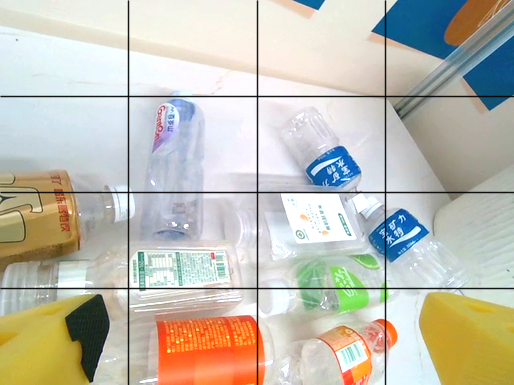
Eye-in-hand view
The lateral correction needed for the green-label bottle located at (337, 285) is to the right.
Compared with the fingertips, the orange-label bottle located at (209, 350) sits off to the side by 3.5 cm left.
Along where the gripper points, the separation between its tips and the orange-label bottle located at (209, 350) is 7.8 cm.
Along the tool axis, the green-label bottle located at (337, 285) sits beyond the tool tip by 16.9 cm.
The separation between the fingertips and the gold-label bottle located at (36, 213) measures 18.6 cm.
